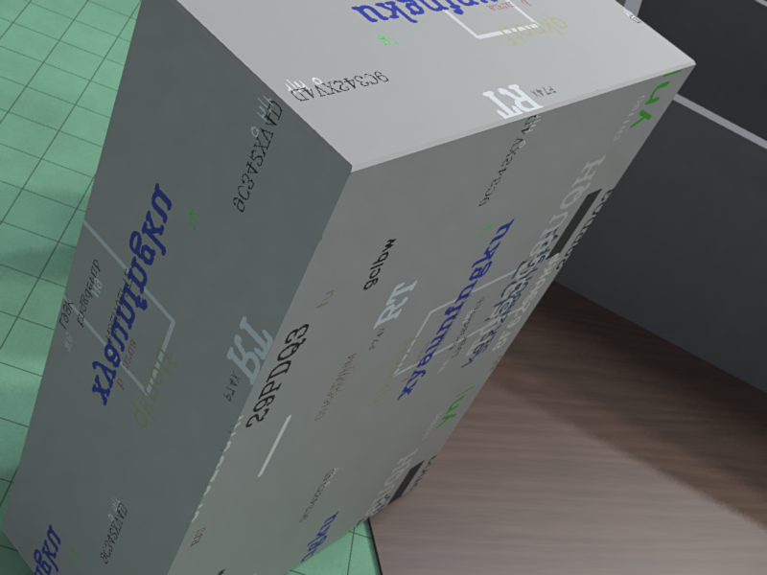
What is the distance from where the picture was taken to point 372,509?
0.41m

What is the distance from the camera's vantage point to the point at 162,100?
23.3 cm

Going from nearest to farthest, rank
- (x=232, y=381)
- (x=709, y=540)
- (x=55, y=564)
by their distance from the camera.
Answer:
1. (x=232, y=381)
2. (x=55, y=564)
3. (x=709, y=540)

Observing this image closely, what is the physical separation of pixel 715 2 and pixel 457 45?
1.505 feet

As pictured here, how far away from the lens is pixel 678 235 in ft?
1.76

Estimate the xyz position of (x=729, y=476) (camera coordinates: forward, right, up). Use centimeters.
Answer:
(51.2, 16.4, -9.0)

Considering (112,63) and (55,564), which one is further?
(112,63)

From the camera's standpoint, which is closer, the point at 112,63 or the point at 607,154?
the point at 607,154

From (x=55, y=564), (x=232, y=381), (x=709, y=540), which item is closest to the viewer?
(x=232, y=381)

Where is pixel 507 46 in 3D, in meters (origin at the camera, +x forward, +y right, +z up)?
(0.265, 0.031, 0.059)

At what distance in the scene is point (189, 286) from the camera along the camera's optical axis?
0.25 m

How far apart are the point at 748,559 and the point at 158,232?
0.34 metres

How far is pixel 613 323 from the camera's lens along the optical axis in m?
0.57

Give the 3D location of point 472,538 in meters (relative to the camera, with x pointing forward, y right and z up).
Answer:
(0.425, 0.035, -0.099)

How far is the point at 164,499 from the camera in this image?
0.28m

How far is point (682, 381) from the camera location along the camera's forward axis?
0.55m

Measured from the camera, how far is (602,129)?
0.29 metres

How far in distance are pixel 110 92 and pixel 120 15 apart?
3.01 inches

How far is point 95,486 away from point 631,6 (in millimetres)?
394

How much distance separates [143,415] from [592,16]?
0.16 meters

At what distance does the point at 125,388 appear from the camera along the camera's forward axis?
27.7 centimetres

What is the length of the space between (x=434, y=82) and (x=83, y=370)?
0.12 m

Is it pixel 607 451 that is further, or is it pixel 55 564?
pixel 607 451
